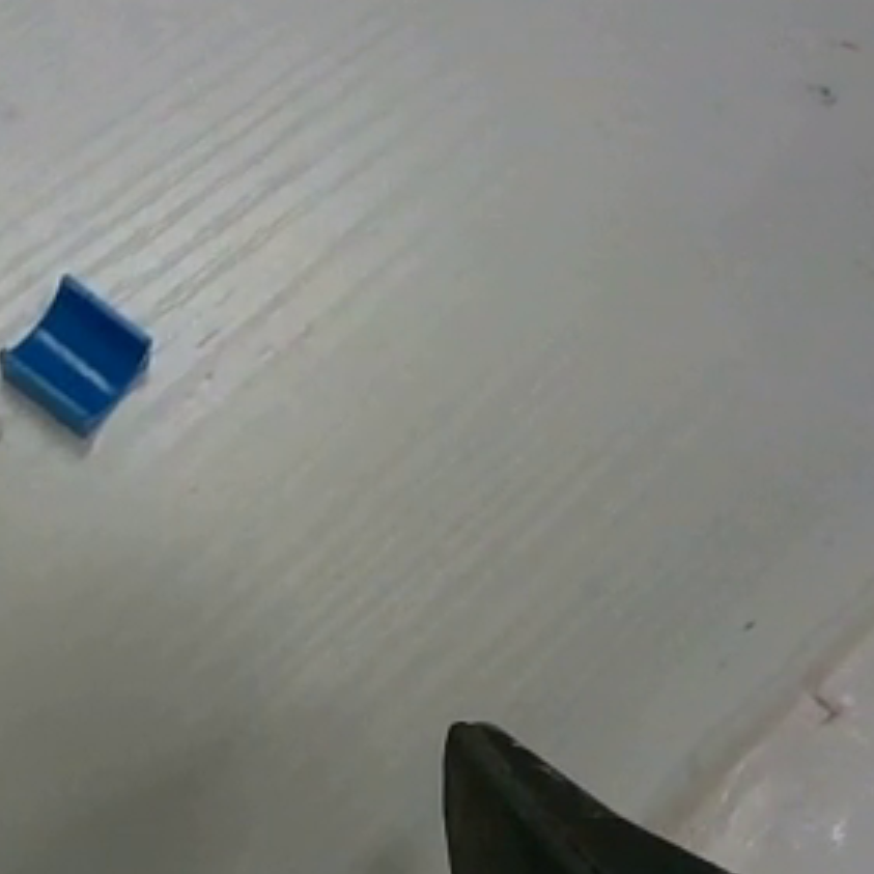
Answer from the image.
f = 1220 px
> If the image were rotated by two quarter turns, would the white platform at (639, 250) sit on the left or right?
left
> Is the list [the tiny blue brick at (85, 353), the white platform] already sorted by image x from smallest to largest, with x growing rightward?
yes
